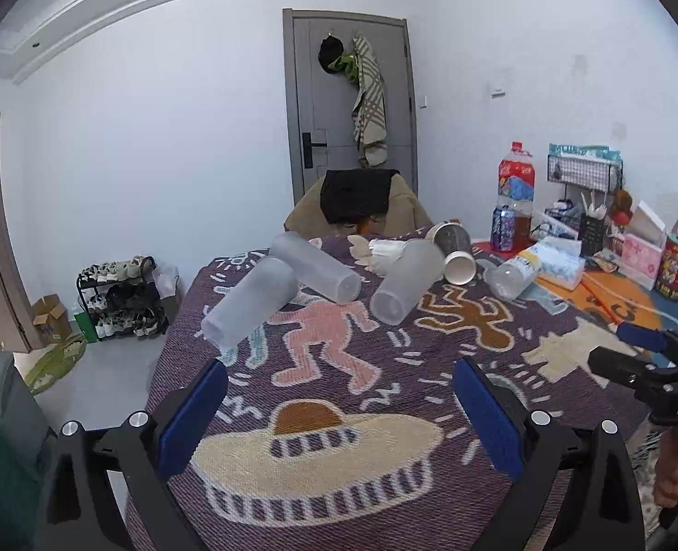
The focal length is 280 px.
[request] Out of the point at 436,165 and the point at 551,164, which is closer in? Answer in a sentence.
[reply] Measured from the camera, the closer of the point at 436,165 and the point at 551,164 is the point at 551,164.
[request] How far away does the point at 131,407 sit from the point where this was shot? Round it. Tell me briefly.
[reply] Measured from the camera, the point at 131,407 is 1.1m away.
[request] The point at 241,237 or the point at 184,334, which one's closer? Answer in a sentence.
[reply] Between the point at 241,237 and the point at 184,334, the nearer to the camera turns out to be the point at 184,334.
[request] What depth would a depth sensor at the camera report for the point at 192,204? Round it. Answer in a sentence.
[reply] The estimated depth of the point at 192,204 from the camera is 1.6m.
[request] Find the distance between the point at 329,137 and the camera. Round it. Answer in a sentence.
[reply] Relative to the camera, the point at 329,137 sits at a depth of 1.7m.
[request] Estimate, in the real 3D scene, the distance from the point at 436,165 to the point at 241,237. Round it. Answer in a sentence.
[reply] The direct distance between the point at 436,165 and the point at 241,237 works out to 1.4m.
